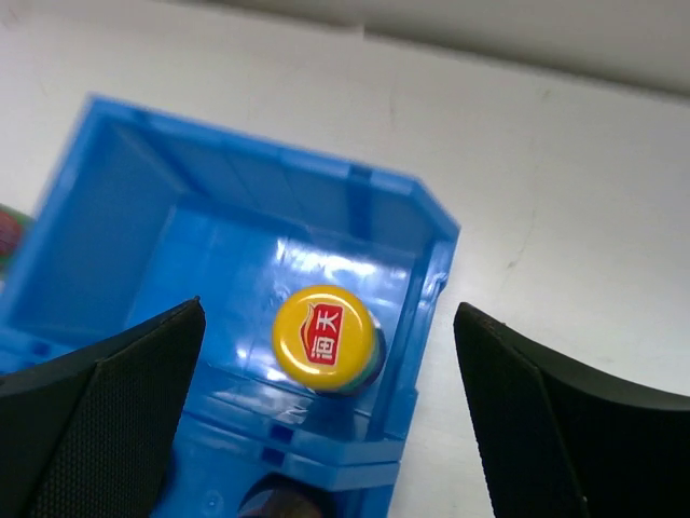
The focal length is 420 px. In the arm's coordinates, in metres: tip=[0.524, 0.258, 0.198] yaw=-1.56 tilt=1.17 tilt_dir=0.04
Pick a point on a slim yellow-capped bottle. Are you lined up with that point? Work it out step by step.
Slim yellow-capped bottle: at (329, 348)
Where the gripper would land if lowered straight down: (327, 312)
Error right in the image ≈ 0.003 m
Error up in the image ≈ -0.014 m
Image right, in the arm's axes = (cos(yaw), sin(yaw)) = (cos(-1.56), sin(-1.56)) = (0.011, -1.000)
Image up, in the arm's axes = (-sin(yaw), cos(yaw)) = (1.000, 0.011)
Move = error right × image right + error up × image up = 0.003 × (0.011, -1.000) + (-0.014) × (1.000, 0.011) = (-0.014, -0.003) m
Goal = tip + move = (0.524, 0.258) + (-0.014, -0.003) = (0.510, 0.255) m
Distance to move = √((-0.014)² + (-0.003)²) = 0.014 m
Lined up (within 0.02 m)? 0.014 < 0.02, so yes
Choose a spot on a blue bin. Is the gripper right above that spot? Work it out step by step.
Blue bin: at (168, 209)
Where the gripper would land if lowered straight down: (327, 312)
Error right in the image ≈ -0.149 m
Error up in the image ≈ 0.112 m
Image right, in the arm's axes = (cos(yaw), sin(yaw)) = (cos(-1.56), sin(-1.56)) = (0.011, -1.000)
Image up, in the arm's axes = (-sin(yaw), cos(yaw)) = (1.000, 0.011)
Move = error right × image right + error up × image up = -0.149 × (0.011, -1.000) + 0.112 × (1.000, 0.011) = (0.110, 0.150) m
Goal = tip + move = (0.524, 0.258) + (0.110, 0.150) = (0.634, 0.408) m
Distance to move = √(0.110² + 0.150²) = 0.186 m
Lined up (within 0.02 m)? 0.186 ≥ 0.02, so no
